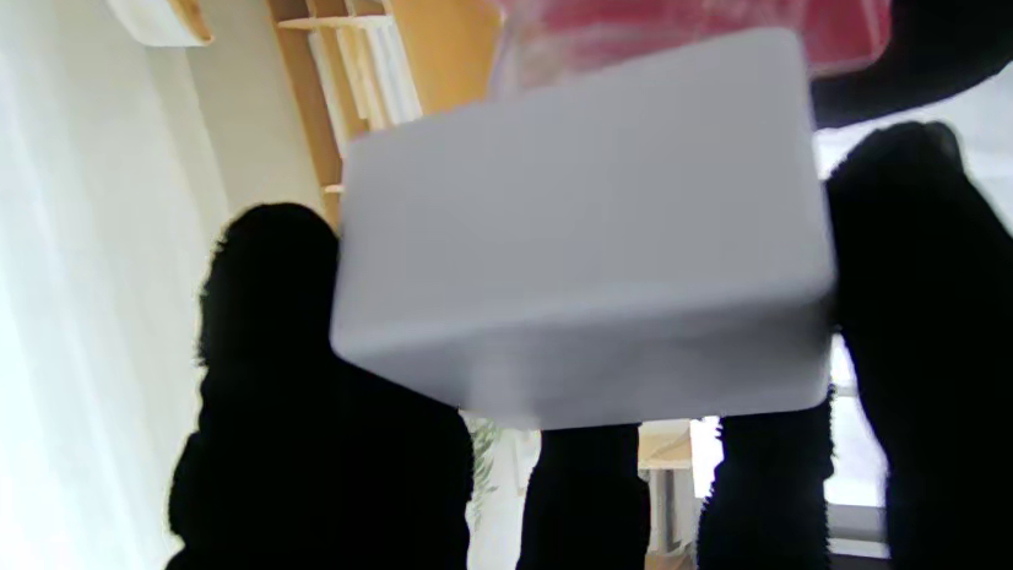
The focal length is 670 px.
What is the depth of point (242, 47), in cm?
40.7
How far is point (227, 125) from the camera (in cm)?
38.9
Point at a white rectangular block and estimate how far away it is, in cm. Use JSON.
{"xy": [588, 254], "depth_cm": 7.6}
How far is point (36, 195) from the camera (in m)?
0.31
